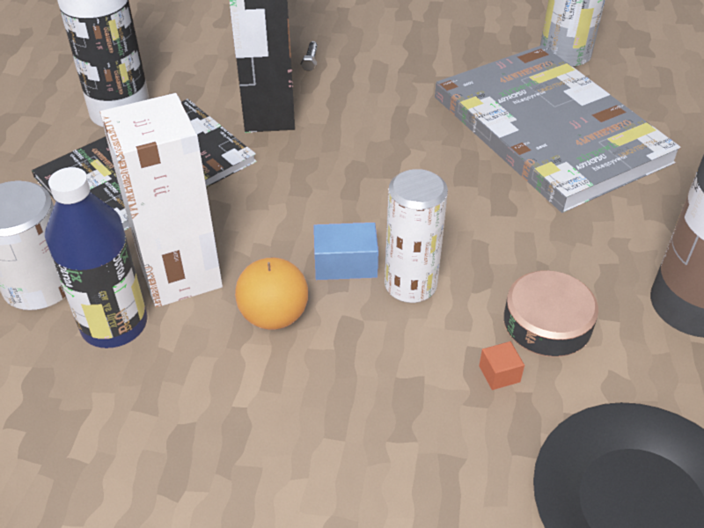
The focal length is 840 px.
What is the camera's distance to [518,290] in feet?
2.612

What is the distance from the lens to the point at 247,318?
782 mm

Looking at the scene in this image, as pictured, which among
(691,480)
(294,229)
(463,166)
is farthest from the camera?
(463,166)

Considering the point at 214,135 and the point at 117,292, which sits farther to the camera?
the point at 214,135

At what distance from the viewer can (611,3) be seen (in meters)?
1.233

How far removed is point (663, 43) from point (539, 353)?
0.598m

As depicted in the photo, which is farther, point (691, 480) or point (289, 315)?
point (289, 315)

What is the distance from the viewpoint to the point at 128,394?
75.6cm

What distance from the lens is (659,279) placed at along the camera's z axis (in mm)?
811

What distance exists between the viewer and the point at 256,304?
0.767 metres

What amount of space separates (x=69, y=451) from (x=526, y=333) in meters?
0.418

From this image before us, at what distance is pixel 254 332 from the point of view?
0.806 m

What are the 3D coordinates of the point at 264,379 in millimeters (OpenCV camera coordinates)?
(-80, 106, 768)

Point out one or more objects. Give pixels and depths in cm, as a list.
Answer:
- cube (502,365): 74.4 cm
- box (346,251): 82.6 cm
- can (26,247): 76.3 cm
- bottle (93,263): 71.2 cm

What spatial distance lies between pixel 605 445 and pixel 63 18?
28.45 inches

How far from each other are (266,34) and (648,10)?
2.013 ft

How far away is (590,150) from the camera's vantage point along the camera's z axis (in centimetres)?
95.9

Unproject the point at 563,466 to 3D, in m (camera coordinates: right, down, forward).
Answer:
(0.175, 0.168, 0.694)
